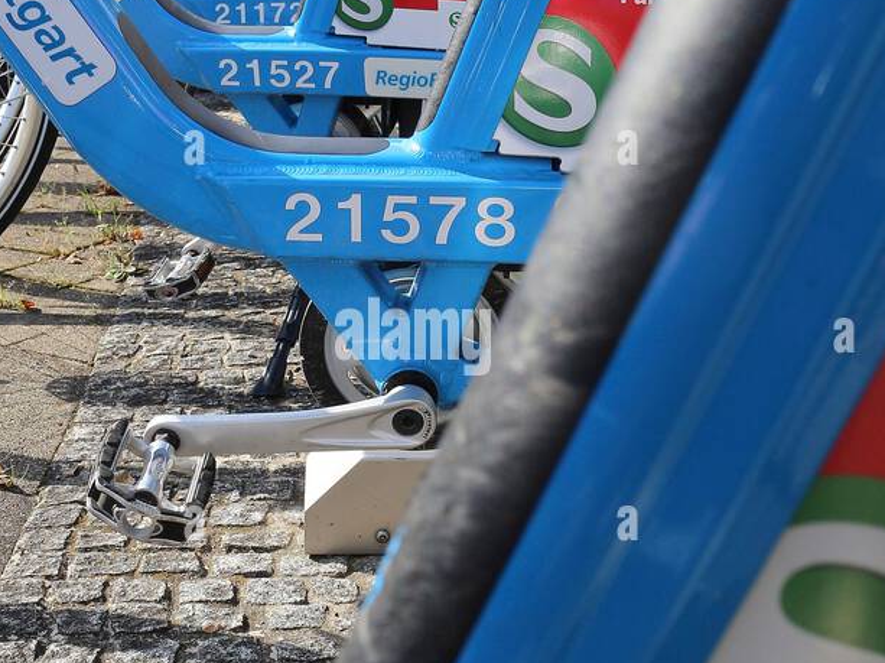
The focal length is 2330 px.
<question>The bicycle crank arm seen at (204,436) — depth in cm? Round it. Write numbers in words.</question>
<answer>one hundred fifty-eight centimetres</answer>
